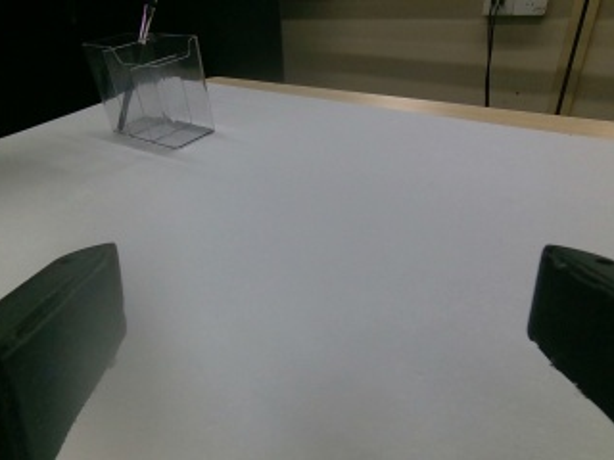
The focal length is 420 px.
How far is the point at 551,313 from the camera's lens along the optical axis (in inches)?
3.33

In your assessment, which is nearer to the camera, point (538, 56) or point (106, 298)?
point (106, 298)

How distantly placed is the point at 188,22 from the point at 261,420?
1162 mm

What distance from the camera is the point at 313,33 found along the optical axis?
1662mm

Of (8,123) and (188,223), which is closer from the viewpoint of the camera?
(188,223)

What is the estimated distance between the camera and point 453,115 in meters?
0.492

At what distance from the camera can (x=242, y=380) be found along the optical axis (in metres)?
0.193

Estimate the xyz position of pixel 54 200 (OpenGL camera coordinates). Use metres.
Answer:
(-0.226, 0.027, -0.360)

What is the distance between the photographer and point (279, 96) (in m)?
0.549

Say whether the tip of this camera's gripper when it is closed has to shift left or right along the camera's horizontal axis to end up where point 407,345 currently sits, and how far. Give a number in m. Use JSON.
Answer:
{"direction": "right", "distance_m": 0.044}

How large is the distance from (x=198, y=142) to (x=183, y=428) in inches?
12.83

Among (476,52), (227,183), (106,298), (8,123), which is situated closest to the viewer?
(106,298)

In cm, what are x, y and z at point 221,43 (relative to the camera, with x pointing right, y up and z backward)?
(-25.4, 55.3, -121.7)

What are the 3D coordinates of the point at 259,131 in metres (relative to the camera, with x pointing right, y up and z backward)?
(-0.052, 0.108, -0.452)

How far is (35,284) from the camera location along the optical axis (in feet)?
0.221

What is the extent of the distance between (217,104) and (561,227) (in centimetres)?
42.2

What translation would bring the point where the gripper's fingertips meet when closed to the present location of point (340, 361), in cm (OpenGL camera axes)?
(1.2, -5.6, -8.5)

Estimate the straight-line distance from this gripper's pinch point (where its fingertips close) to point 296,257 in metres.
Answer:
0.153

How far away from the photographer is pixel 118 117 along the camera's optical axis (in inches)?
18.30

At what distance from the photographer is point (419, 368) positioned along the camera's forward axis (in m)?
0.190

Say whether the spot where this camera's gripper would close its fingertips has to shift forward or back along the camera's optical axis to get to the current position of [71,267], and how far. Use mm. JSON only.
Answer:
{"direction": "back", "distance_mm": 39}

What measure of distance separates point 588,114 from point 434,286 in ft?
4.562

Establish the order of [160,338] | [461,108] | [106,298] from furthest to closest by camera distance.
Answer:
[461,108] → [160,338] → [106,298]

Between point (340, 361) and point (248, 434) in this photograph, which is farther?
point (340, 361)

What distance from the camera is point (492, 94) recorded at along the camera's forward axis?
4.623 ft

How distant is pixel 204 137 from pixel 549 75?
125.3 cm

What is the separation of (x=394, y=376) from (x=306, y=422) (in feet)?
0.146
